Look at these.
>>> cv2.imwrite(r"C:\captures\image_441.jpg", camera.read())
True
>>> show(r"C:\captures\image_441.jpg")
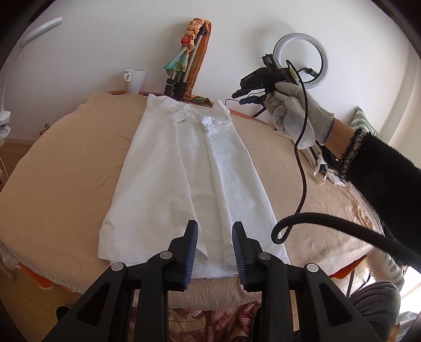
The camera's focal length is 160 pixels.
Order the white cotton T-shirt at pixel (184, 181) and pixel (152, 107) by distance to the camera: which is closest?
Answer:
white cotton T-shirt at pixel (184, 181)
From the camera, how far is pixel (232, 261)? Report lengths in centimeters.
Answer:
15.5
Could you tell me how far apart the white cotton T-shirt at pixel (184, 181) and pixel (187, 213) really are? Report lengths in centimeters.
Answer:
6.0
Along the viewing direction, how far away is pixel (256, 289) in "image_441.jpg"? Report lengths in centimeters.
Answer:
6.1
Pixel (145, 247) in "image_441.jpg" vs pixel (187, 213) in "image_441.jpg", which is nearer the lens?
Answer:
pixel (145, 247) in "image_441.jpg"
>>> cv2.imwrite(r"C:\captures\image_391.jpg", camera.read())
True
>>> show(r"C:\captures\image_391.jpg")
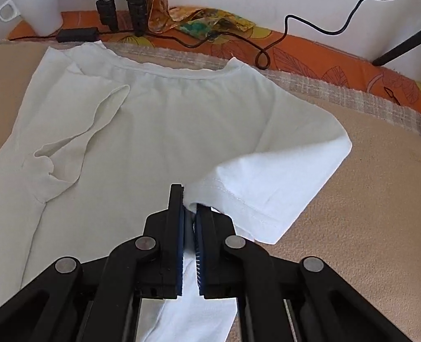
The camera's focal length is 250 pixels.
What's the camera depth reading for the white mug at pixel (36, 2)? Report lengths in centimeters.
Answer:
23.9
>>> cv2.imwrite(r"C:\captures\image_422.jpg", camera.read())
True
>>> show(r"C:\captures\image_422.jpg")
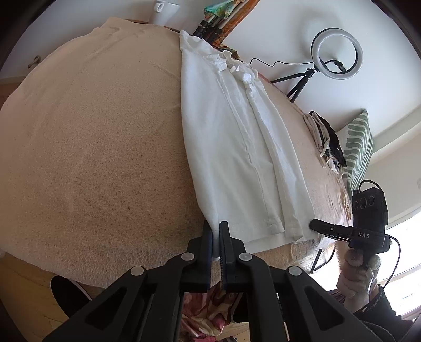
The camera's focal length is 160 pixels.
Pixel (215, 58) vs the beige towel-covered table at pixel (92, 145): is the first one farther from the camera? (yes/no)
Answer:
yes
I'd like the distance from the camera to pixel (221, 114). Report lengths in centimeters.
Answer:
21.0
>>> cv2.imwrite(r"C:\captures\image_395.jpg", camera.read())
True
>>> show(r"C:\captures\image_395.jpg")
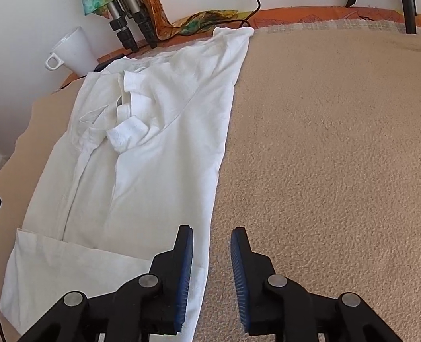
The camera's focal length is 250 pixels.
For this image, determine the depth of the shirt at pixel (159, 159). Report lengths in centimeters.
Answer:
20.7
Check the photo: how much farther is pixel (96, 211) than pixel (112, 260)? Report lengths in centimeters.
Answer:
3.6
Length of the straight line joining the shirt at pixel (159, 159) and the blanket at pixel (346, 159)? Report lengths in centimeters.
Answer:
14.9
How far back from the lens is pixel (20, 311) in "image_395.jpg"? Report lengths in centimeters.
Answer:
17.4
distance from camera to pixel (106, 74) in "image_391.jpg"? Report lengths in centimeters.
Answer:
24.5
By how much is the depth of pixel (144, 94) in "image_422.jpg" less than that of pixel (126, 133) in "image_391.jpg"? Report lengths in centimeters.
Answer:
6.1
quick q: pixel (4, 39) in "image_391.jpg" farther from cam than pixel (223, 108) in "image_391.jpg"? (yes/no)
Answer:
yes
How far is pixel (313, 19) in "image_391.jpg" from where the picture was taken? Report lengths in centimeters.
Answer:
26.8
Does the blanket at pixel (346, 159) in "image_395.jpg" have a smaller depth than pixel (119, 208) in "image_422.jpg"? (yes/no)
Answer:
no
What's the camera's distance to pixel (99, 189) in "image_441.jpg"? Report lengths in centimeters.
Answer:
18.0
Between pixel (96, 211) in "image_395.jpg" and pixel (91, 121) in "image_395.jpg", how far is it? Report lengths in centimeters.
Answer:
13.2
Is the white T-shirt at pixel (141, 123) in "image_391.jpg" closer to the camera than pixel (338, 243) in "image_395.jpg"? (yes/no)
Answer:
no
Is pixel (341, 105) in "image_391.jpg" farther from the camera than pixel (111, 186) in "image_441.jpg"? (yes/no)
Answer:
yes
